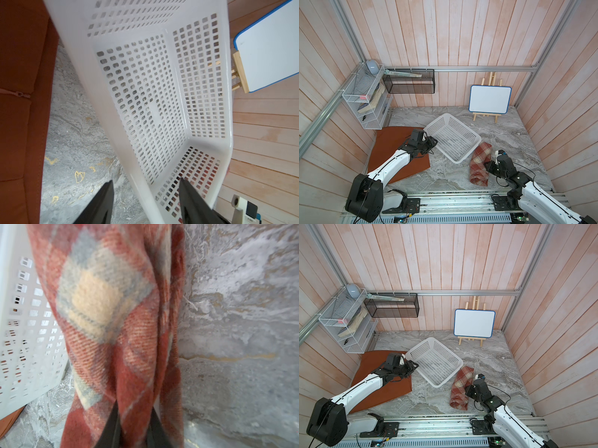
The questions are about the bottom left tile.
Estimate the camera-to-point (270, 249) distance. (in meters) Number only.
0.098
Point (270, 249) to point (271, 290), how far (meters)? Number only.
0.027
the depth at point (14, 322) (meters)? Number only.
0.103
